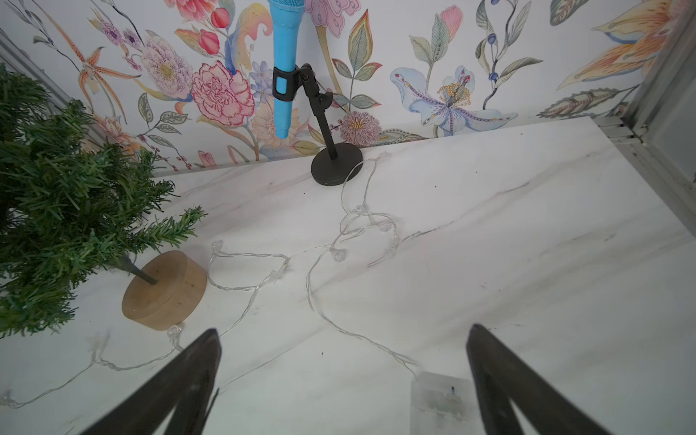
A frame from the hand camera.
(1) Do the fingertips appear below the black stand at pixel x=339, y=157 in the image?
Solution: yes
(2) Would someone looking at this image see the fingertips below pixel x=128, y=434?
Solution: no
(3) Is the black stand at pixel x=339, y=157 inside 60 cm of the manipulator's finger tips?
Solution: yes
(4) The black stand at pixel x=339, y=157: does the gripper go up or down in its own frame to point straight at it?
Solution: down
